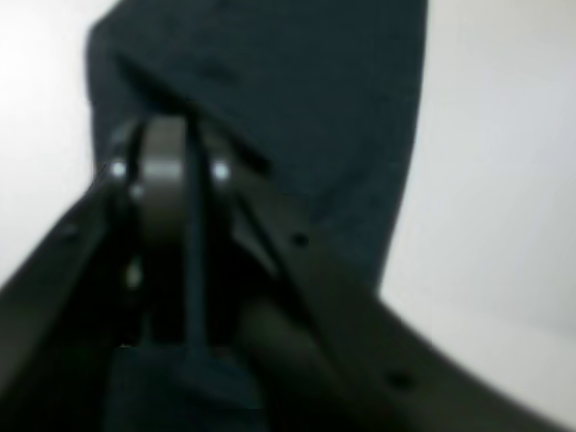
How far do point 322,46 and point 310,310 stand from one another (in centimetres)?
18.6

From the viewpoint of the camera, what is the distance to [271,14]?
0.228m

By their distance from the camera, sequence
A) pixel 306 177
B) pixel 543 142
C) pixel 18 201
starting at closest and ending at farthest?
pixel 18 201 → pixel 306 177 → pixel 543 142

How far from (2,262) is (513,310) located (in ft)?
0.663

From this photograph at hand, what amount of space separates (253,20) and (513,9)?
5.86 inches

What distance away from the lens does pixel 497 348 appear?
0.232 meters

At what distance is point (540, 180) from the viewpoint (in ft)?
0.878

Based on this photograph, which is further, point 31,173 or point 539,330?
point 539,330

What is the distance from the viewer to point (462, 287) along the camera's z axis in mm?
232

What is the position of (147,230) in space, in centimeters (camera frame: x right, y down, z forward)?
(-2.8, 0.3, 10.1)

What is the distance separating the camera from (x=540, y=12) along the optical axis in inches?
11.90

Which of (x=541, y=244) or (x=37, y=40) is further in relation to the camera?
(x=541, y=244)

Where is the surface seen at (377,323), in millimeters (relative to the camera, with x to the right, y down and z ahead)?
(11, 14, 70)

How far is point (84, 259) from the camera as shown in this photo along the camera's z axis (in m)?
0.078

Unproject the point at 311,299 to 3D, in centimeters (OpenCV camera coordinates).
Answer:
(0.3, 1.1, 7.3)

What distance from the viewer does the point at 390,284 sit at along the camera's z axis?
0.219 metres

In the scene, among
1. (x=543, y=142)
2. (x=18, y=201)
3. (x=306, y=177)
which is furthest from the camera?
(x=543, y=142)

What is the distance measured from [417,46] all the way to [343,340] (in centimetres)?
22.0

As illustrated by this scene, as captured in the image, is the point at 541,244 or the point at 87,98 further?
the point at 541,244

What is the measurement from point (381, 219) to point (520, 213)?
71 mm

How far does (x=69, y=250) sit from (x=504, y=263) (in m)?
0.207

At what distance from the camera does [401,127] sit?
9.52 inches

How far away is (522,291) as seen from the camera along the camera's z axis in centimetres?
24.6
